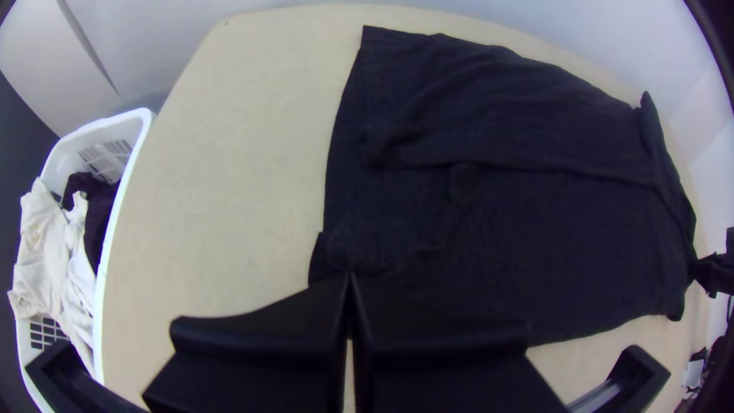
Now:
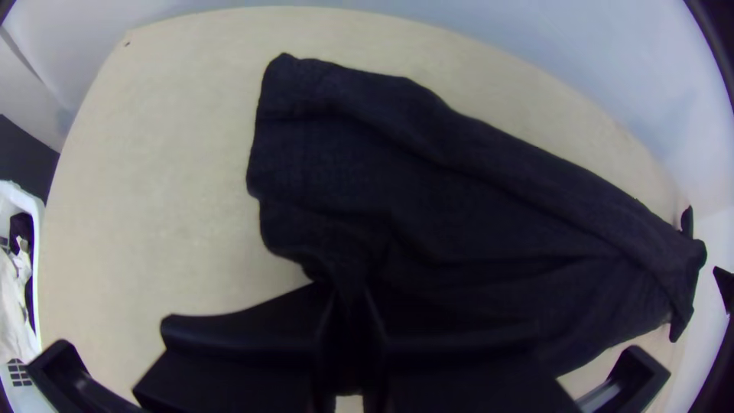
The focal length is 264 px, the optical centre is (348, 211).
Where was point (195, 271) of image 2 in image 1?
[314, 82]
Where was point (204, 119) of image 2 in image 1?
[307, 40]
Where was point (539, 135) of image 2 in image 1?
[476, 41]
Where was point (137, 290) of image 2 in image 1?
[271, 98]
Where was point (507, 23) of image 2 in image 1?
[452, 0]
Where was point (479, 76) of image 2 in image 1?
[437, 22]
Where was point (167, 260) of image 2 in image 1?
[296, 82]
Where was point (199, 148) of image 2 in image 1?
[308, 48]
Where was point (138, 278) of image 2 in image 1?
[273, 94]
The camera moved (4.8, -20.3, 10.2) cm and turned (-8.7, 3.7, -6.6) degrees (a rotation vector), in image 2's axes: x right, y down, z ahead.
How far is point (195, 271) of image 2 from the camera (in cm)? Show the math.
Same point in image 1: (314, 82)
Lens distortion: too large to triangulate
Depth ≈ 11.9 cm
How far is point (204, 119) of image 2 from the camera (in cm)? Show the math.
Same point in image 1: (307, 40)
Lens distortion: too large to triangulate
Depth ≈ 13.9 cm
